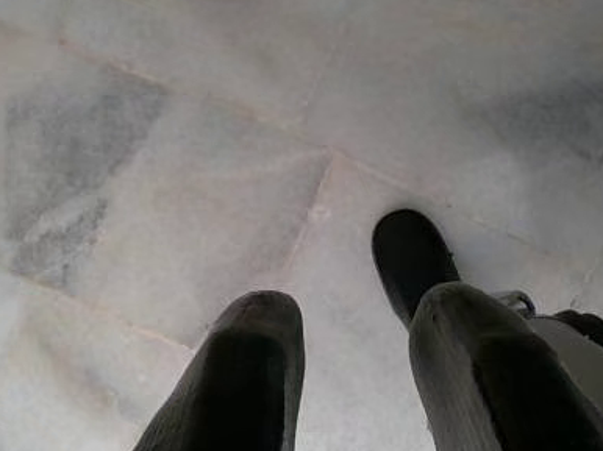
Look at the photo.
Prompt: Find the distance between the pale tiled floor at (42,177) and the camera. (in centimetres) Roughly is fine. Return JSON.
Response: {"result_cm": 71}

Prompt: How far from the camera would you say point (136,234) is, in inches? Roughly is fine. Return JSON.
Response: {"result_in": 27}

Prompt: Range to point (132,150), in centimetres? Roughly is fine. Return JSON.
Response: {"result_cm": 69}

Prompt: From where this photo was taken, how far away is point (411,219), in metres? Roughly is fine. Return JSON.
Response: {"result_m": 0.64}

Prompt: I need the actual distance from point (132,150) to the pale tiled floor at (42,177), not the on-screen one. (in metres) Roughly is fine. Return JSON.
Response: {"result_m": 0.11}

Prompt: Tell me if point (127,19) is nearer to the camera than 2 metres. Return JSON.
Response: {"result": true}

